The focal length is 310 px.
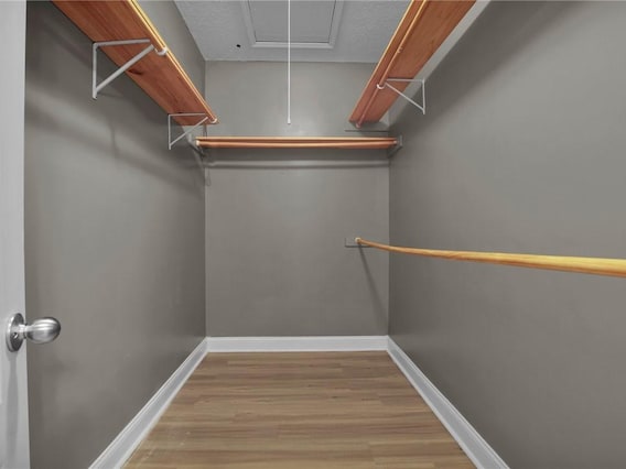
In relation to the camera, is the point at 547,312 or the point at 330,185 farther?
the point at 330,185

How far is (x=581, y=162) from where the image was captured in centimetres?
88

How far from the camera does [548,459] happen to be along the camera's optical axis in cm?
100

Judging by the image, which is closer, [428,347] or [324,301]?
[428,347]

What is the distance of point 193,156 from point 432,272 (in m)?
1.80

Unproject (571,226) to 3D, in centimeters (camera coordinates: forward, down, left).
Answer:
(91, -2, -73)

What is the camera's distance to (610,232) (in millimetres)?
807

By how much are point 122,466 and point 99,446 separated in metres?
0.21

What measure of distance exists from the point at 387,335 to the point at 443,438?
3.64 feet

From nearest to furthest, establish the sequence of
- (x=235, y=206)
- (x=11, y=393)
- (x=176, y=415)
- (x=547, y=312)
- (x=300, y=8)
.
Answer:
(x=11, y=393)
(x=547, y=312)
(x=176, y=415)
(x=300, y=8)
(x=235, y=206)

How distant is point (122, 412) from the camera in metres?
1.30

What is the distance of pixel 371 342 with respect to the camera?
259 centimetres

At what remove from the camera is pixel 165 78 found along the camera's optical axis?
136 cm

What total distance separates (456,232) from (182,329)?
1735 mm

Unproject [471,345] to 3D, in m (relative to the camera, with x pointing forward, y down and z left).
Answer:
(1.40, 0.49, -0.69)

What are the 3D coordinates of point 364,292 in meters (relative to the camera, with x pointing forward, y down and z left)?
(2.60, 0.48, -0.42)

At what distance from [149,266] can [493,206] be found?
159 cm

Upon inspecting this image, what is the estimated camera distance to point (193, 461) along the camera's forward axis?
1319mm

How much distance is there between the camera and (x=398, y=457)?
1.38m

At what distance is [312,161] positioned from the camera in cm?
255

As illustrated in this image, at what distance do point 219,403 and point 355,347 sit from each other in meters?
1.20

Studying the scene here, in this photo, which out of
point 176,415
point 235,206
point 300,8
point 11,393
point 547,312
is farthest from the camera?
point 235,206

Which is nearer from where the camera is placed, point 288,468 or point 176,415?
point 288,468
